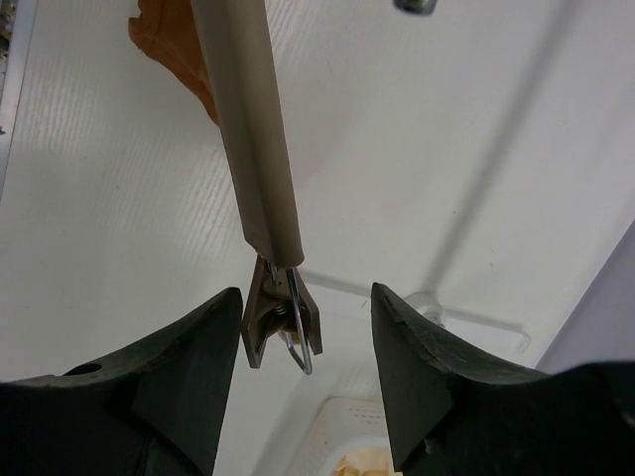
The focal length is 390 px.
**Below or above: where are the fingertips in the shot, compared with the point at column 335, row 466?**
In the shot, the fingertips are above the point at column 335, row 466.

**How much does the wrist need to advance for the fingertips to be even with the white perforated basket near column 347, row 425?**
For the fingertips to be even with the white perforated basket near column 347, row 425, the arm must advance 1.6 inches.

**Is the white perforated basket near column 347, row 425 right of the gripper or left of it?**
Aligning the TCP with the white perforated basket near column 347, row 425 requires a shift to the right.

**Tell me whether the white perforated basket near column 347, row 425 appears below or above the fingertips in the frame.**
In the frame, the white perforated basket near column 347, row 425 is below the fingertips.

